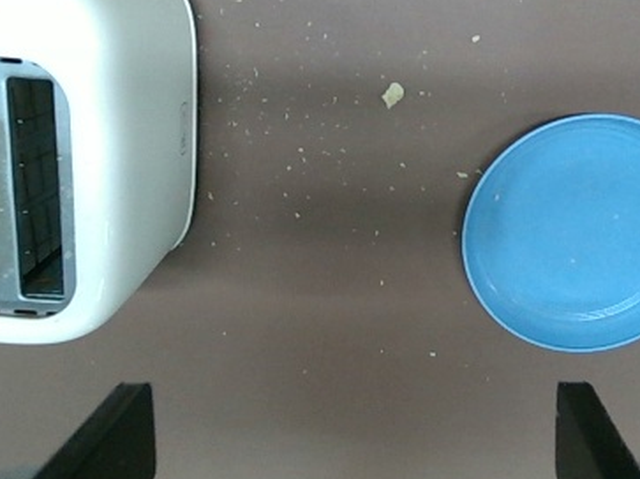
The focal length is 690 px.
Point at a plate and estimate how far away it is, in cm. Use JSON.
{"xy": [589, 236], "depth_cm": 54.7}
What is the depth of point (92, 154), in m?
0.364
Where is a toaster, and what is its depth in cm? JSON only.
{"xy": [71, 39], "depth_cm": 35.0}
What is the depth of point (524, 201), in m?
0.538
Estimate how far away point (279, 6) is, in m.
0.503
